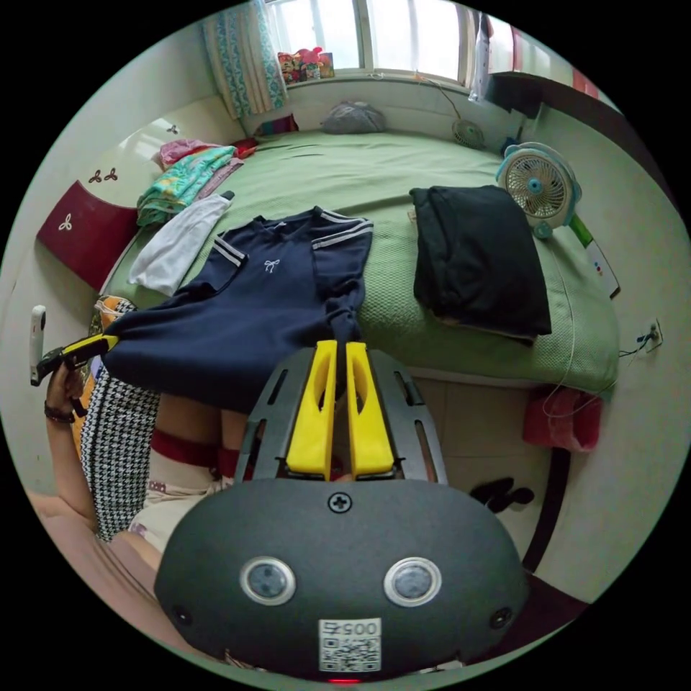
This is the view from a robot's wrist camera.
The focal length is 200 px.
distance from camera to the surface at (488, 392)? 712 millimetres from the camera.
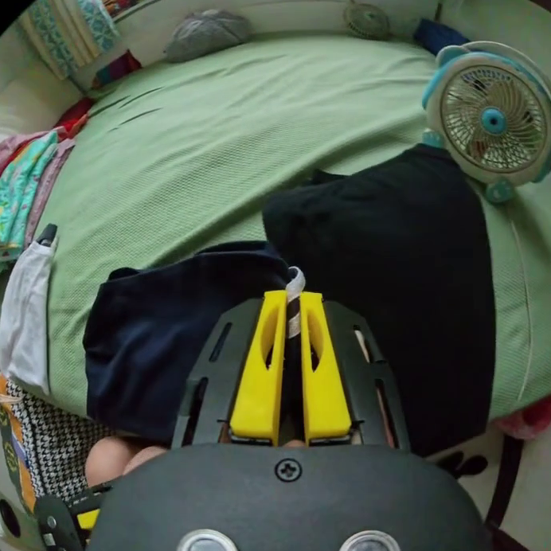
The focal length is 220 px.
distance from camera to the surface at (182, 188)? 409 millimetres from the camera.
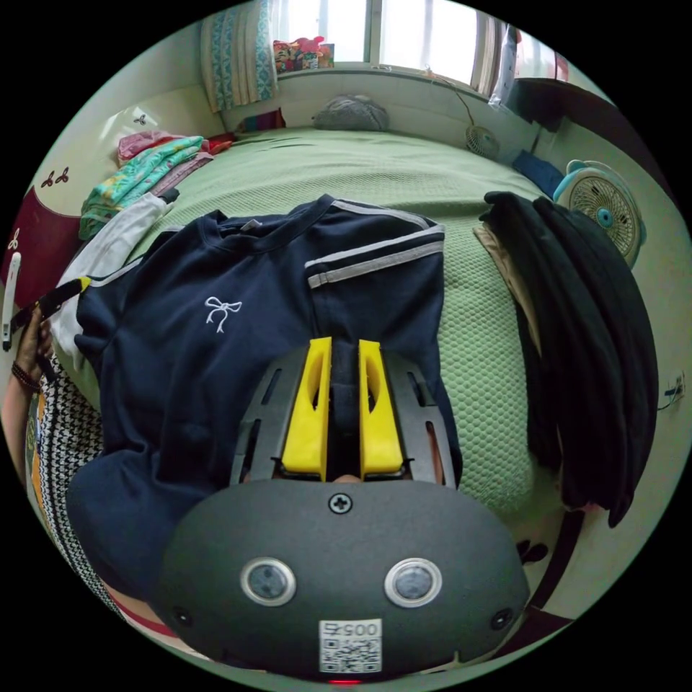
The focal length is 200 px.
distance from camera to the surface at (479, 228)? 217 millimetres from the camera.
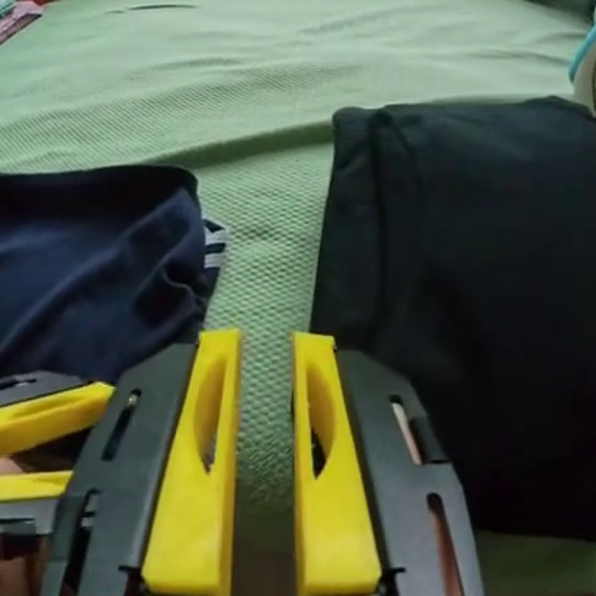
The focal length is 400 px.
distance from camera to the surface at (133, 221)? 378 millimetres from the camera.
